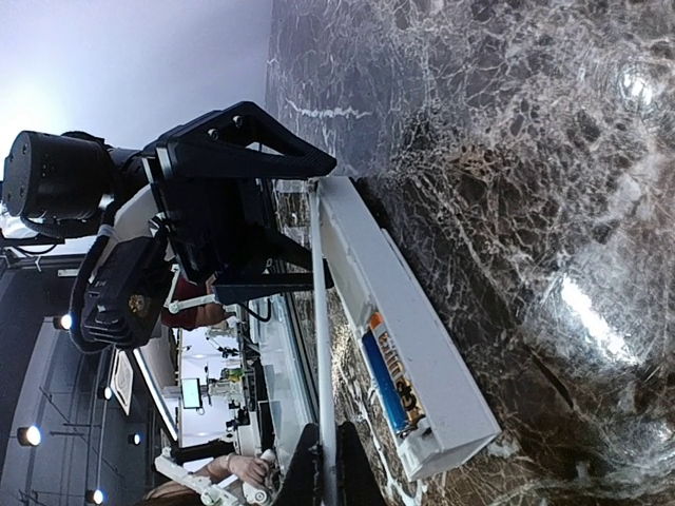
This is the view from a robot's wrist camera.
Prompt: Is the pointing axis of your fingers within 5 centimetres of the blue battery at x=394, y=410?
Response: Yep.

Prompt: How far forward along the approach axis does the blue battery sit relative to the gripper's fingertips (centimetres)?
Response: 1.2 centimetres.

